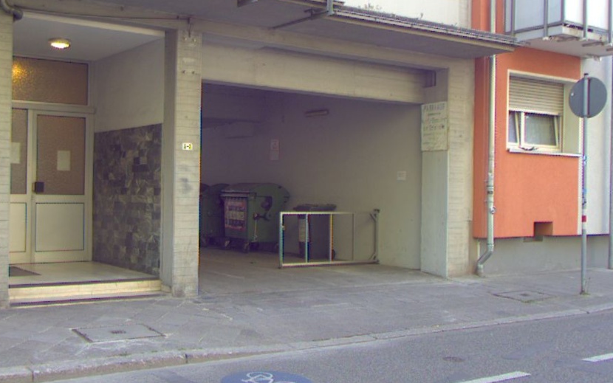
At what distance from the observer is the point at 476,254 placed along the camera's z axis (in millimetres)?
13040

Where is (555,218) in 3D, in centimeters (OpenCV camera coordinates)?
(448, 47, 1452)

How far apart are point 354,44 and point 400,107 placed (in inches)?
100

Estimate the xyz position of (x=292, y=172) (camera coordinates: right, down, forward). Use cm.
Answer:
(-35, -39, 1587)

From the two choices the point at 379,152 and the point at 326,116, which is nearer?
the point at 379,152

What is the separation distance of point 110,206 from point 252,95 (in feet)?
21.9

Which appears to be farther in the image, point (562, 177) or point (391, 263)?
point (562, 177)

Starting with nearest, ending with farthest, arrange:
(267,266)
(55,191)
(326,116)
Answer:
1. (55,191)
2. (267,266)
3. (326,116)

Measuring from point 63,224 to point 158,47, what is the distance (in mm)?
3276

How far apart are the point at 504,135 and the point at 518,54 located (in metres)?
1.41

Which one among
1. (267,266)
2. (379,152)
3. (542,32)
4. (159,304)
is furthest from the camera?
(379,152)

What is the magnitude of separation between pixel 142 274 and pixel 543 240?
8.36 metres

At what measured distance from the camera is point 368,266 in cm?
1257

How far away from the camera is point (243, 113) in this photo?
16.4 metres

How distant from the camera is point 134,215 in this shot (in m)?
9.88

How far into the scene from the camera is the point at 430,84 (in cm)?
1290

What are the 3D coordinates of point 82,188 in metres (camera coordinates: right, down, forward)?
(-3.52, -0.04, 11.04)

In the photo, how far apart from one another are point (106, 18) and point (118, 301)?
11.2 ft

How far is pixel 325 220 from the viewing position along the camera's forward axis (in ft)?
43.9

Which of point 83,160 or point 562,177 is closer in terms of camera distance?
point 83,160

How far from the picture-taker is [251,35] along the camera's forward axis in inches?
404

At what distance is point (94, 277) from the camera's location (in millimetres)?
8929

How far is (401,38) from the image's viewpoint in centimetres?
1148
